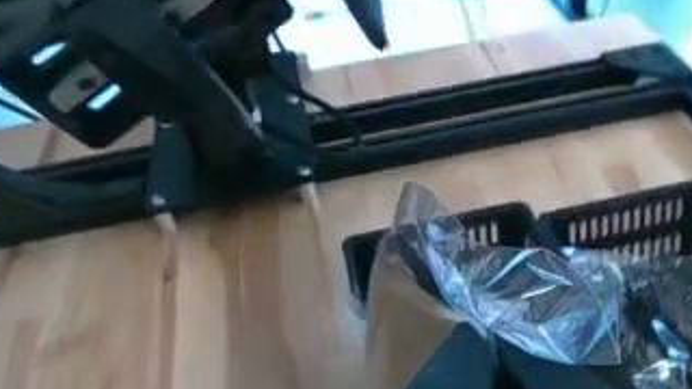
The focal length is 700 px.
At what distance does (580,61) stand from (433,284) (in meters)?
0.530

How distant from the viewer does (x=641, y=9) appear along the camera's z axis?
8.510ft

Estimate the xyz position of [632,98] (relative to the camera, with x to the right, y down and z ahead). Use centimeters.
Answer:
(23.3, -7.8, 54.9)

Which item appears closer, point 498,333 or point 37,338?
point 498,333

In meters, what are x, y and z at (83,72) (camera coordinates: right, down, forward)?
(-0.100, -0.047, 0.288)

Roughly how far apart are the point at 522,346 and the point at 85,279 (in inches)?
18.20

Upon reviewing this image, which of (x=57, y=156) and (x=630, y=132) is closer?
(x=630, y=132)

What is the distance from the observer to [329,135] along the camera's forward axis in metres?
0.578

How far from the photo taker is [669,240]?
1.354 ft

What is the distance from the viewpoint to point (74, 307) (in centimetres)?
48.4

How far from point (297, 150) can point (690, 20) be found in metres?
2.412

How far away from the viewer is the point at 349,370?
0.403 meters

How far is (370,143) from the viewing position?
1.847 feet

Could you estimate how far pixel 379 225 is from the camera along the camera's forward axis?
0.499 metres

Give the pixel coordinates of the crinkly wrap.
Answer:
(541, 294)

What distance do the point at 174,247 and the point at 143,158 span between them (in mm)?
99

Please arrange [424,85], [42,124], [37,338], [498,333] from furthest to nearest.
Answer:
1. [42,124]
2. [424,85]
3. [37,338]
4. [498,333]

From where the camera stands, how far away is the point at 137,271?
0.504 metres
